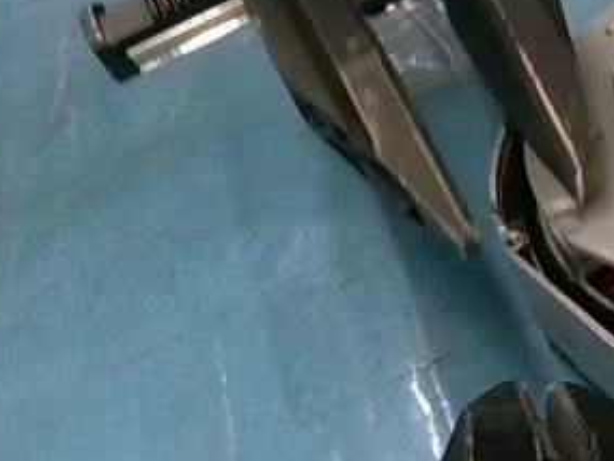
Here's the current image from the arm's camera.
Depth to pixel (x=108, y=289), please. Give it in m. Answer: Pixel (x=108, y=289) appears at a camera distance of 0.230m.
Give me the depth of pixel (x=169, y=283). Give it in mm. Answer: Pixel (x=169, y=283) appears at a camera distance of 223mm.
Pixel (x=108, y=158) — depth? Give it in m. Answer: From the viewpoint of this photo, pixel (x=108, y=158) is 0.269m away.
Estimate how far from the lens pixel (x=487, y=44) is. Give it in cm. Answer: The camera sees pixel (x=487, y=44) at a depth of 13.9cm.
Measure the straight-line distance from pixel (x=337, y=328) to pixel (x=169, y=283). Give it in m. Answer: From pixel (x=337, y=328) to pixel (x=169, y=283) it is 0.053m.
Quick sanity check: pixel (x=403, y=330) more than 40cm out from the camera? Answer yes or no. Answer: no
